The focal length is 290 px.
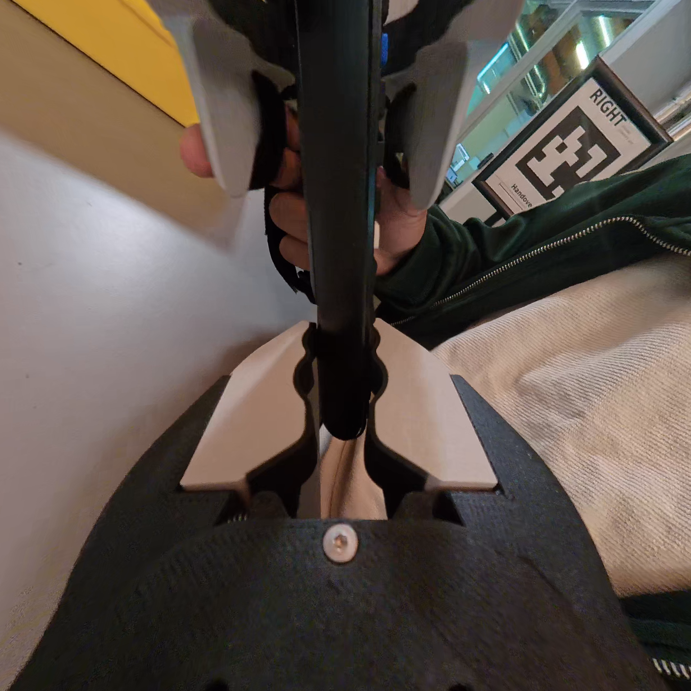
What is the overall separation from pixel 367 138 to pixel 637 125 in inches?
36.85

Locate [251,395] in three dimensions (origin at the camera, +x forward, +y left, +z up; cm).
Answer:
(8.6, 2.8, -1.5)

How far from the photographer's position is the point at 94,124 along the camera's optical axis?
0.196 meters

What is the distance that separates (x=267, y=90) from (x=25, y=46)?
0.736ft

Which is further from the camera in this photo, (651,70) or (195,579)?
(651,70)

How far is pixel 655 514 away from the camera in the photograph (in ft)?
0.505

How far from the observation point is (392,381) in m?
0.091

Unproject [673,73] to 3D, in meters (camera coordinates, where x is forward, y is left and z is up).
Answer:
(2.108, -2.385, 1.979)

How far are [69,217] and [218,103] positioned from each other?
0.390 ft

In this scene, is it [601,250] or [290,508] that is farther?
[601,250]

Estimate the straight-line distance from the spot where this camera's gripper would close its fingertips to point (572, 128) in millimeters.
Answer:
891

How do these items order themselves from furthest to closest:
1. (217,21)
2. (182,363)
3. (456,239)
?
(456,239) > (182,363) > (217,21)

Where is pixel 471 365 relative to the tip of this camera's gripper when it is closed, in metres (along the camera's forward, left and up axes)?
(0.103, -0.109, -0.026)

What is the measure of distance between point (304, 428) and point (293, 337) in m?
0.046

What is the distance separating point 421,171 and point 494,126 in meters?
5.035

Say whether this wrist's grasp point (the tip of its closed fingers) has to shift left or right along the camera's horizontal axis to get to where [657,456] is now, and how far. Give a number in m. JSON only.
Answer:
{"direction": "right", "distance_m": 0.180}

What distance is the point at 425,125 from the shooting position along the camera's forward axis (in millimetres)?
104

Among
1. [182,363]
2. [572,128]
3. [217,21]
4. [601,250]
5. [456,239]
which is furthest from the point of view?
[572,128]

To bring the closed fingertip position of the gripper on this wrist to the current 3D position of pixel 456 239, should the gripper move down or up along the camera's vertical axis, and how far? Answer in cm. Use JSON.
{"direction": "up", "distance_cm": 10.2}

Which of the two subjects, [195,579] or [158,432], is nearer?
[195,579]

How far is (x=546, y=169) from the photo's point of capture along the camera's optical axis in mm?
712

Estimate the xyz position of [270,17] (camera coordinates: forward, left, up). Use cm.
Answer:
(8.3, 2.1, 9.3)

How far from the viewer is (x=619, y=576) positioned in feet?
0.491

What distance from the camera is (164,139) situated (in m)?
0.241

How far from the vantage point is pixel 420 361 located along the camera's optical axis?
0.100 metres

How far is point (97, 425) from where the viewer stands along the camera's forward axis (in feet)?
0.373

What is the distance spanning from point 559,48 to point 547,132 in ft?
12.896
